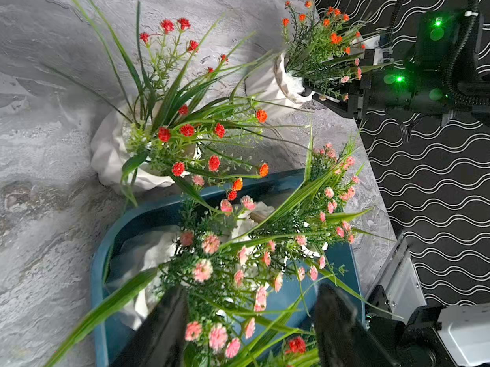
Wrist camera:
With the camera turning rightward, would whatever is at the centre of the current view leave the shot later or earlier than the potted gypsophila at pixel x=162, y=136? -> later
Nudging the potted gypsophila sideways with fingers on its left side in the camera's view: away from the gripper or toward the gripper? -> toward the gripper
